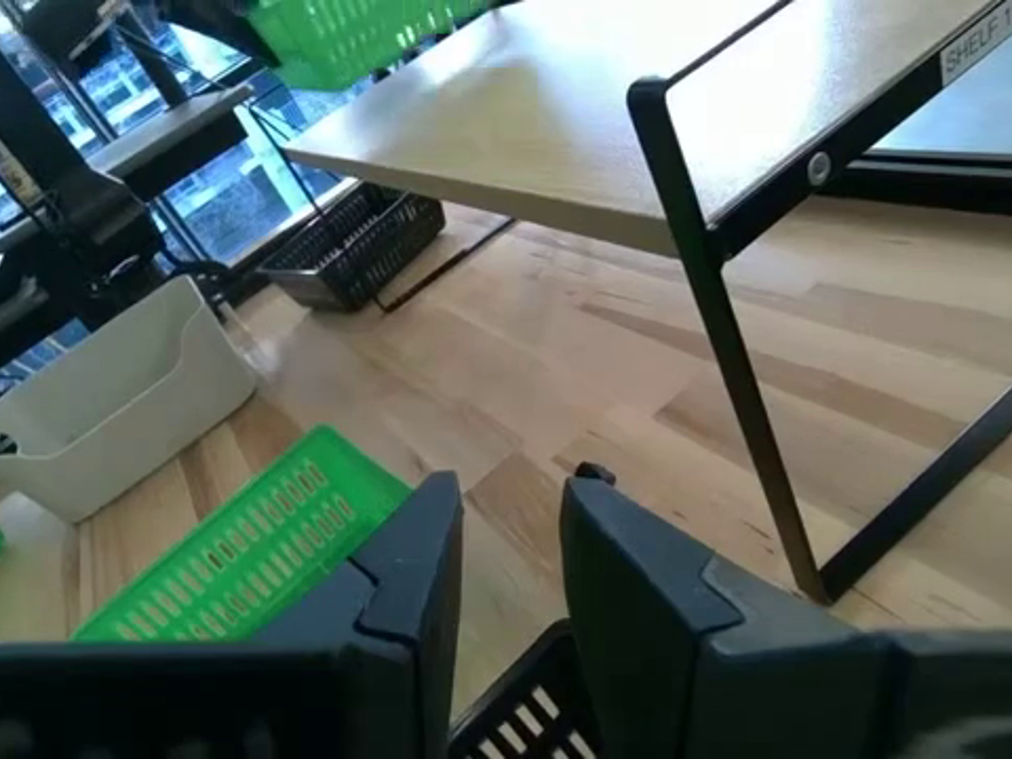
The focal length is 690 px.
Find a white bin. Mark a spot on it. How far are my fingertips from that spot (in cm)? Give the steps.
Where the fingertips would meet: pixel (513, 499), depth ≈ 10.9 cm
White bin: pixel (157, 346), depth ≈ 62.4 cm
Forward = object depth - fingertip depth = 62.4 - 10.9 = 51.5 cm
Right of the fingertips ≈ -27.5 cm
Down from the fingertips ≈ -5.1 cm
Distance = √(forward² + right² + down²) = √(51.5² + (-27.5)² + (-5.1)²) = 58.6 cm
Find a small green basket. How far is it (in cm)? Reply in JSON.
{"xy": [336, 39], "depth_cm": 36.6}
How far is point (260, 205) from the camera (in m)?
2.924
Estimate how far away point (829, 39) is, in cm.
19.7
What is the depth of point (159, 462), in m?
0.529
